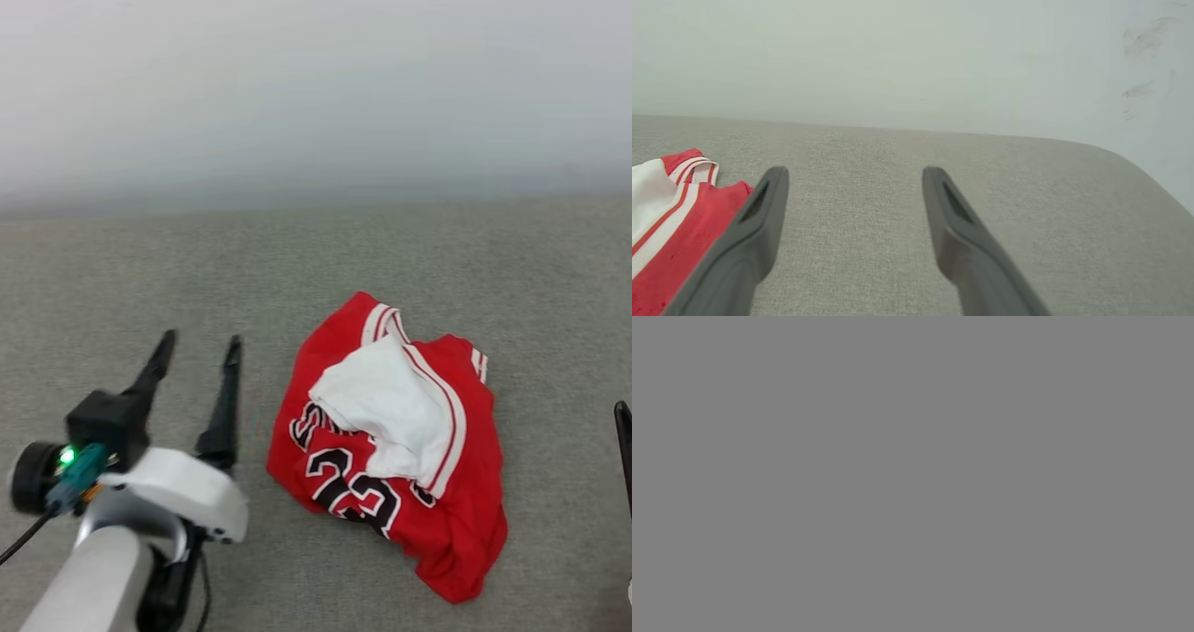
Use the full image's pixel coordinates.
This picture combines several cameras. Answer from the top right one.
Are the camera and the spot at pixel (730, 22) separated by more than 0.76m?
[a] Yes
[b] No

[b] No

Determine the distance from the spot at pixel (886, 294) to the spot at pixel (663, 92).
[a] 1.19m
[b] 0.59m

[b] 0.59m

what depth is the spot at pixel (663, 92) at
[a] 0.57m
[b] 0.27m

[a] 0.57m

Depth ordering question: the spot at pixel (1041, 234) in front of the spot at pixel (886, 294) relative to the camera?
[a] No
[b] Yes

[a] No

